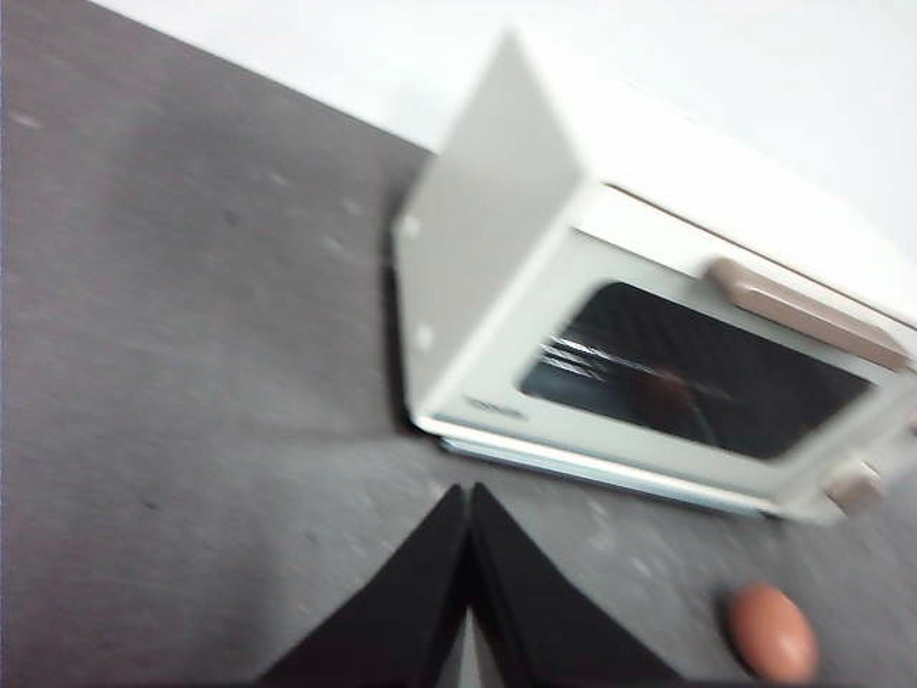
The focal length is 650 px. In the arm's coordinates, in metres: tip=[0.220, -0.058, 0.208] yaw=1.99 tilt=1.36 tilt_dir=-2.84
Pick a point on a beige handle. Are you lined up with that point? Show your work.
Beige handle: at (750, 290)
Where the gripper would land, going straight down: below the image
Gap right in the image ~ 0.135 m
Gap up in the image ~ 0.171 m
Image right, in the arm's axes = (cos(yaw), sin(yaw)) = (cos(1.99), sin(1.99)) = (-0.407, 0.913)
Image up, in the arm's axes = (-sin(yaw), cos(yaw)) = (-0.913, -0.407)
Move = gap right * image right + gap up * image up = 0.135 * (-0.407, 0.913) + 0.171 * (-0.913, -0.407) = (-0.211, 0.054) m
New position = tip + move = (0.220, -0.058) + (-0.211, 0.054) = (0.009, -0.004) m
Distance to move = sqrt((-0.211)**2 + 0.054**2) = 0.218 m
Lined up (within 0.02 m)? 0.218 >= 0.02, so no
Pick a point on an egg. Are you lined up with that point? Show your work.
Egg: at (775, 641)
Where the gripper would land, going straight down: below the image
Gap right in the image ~ 0.287 m
Gap up in the image ~ 0.138 m
Image right, in the arm's axes = (cos(yaw), sin(yaw)) = (cos(1.99), sin(1.99)) = (-0.407, 0.913)
Image up, in the arm's axes = (-sin(yaw), cos(yaw)) = (-0.913, -0.407)
Move = gap right * image right + gap up * image up = 0.287 * (-0.407, 0.913) + 0.138 * (-0.913, -0.407) = (-0.243, 0.206) m
New position = tip + move = (0.220, -0.058) + (-0.243, 0.206) = (-0.023, 0.148) m
Distance to move = sqrt((-0.243)**2 + 0.206**2) = 0.319 m
Lined up (within 0.02 m)? 0.319 >= 0.02, so no
